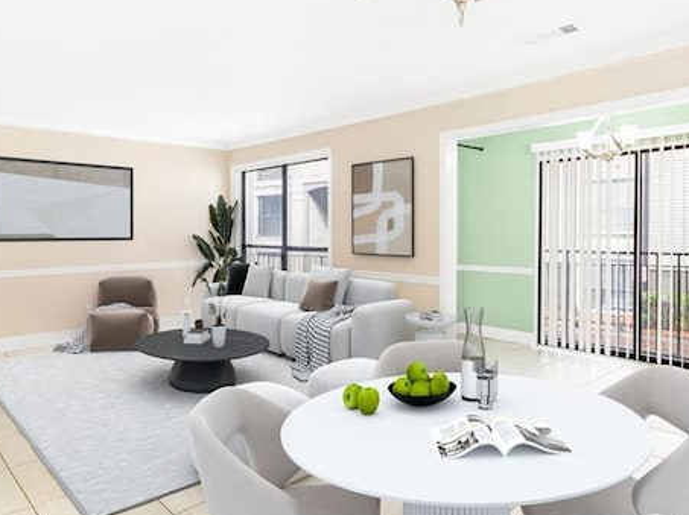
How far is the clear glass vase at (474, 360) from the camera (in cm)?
185.1
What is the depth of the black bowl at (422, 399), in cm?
173.1
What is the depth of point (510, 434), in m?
1.46
